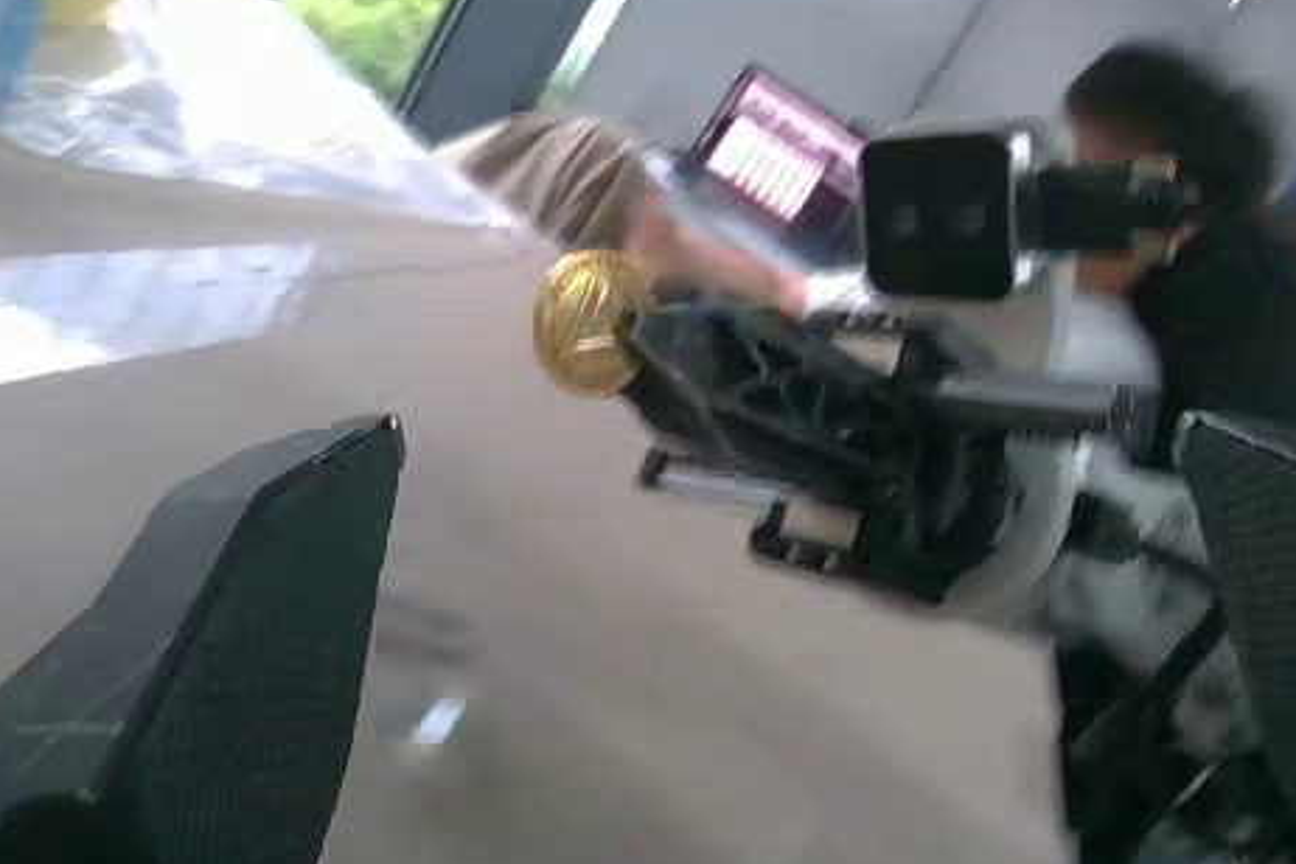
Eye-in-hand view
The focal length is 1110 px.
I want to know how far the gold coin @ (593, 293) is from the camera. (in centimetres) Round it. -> Around 19 cm
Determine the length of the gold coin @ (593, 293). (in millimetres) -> Around 26 mm
